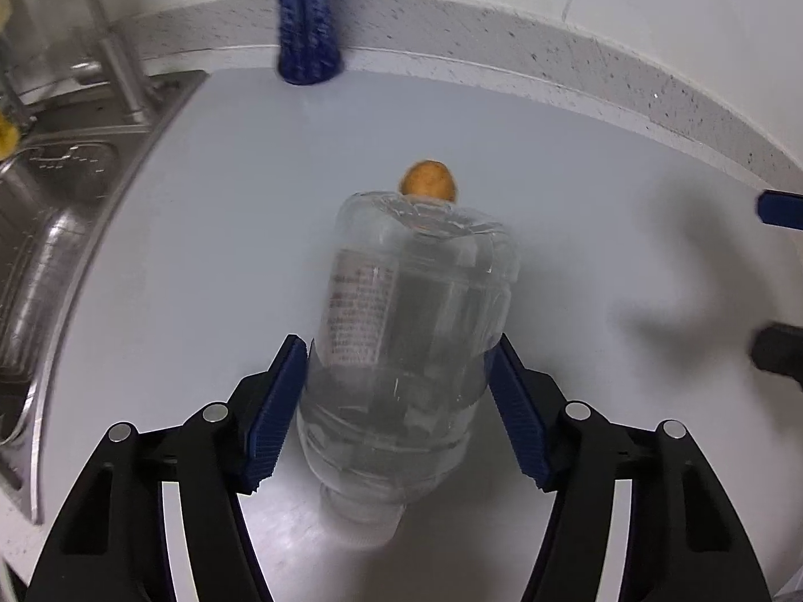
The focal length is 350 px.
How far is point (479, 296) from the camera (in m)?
0.098
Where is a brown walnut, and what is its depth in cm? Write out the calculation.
Pixel: (428, 181)
Edge pixels: (403, 176), (455, 183)
Span in pixels = √((455 − 403)² + (183 − 176)²) = 52 px
Actual span ≈ 2.9 cm
Distance from the camera = focal length × actual span / span in pixels = 350 × 2.9 / 52 = 19.5 cm
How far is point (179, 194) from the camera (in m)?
0.195
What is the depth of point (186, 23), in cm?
25.0
